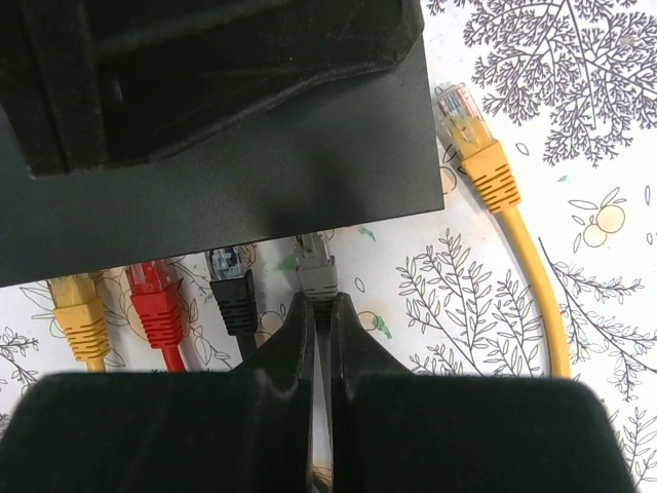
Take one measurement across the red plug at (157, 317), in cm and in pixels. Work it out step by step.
True size ≈ 1.4 cm
Edge pixels: (141, 320), (180, 313)
Size in pixels = sqrt((180 - 141)^2 + (320 - 313)^2) = 40 px
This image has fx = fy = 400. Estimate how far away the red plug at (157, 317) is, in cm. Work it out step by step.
Distance from the camera = focal length * true size / size in pixels = 400 * 1.4 / 40 = 14.0 cm
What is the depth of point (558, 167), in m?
0.138
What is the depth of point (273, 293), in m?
0.153
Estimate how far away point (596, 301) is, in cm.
14.8
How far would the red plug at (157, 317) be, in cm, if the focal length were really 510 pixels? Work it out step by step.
Distance from the camera = focal length * true size / size in pixels = 510 * 1.4 / 40 = 17.9 cm
